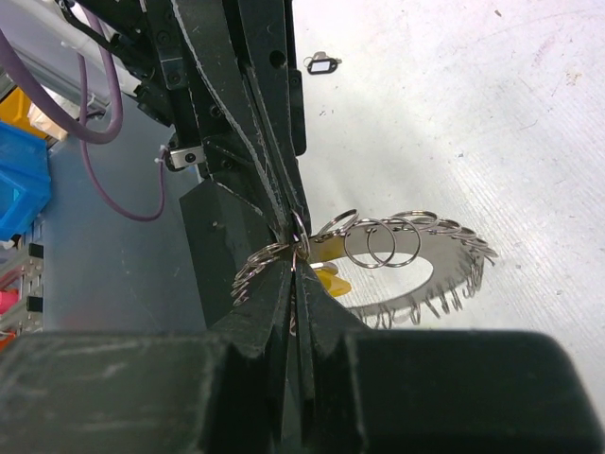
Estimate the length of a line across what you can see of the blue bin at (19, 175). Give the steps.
Real size ≈ 23.5 cm
Edges: (25, 132), (25, 232)
Size in the image = 232 − 132 = 100 px
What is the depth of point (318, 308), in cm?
9.5
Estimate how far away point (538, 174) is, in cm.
36.0
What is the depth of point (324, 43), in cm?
55.3
